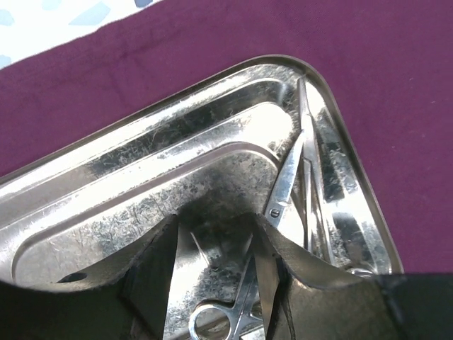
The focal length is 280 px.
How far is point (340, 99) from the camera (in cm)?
14.8
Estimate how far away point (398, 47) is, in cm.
14.5
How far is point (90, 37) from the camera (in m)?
0.145
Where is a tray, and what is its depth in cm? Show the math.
Pixel: (199, 155)
Endpoints: (149, 107), (208, 298)
Size in pixels = sqrt((208 - 149)**2 + (298 - 107)**2) = 200 px
Actual size ~ 11.2 cm
Depth = focal length * actual size / size in pixels = 280 * 11.2 / 200 = 15.7 cm
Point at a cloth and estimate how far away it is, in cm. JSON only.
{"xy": [381, 52], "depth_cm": 14.5}
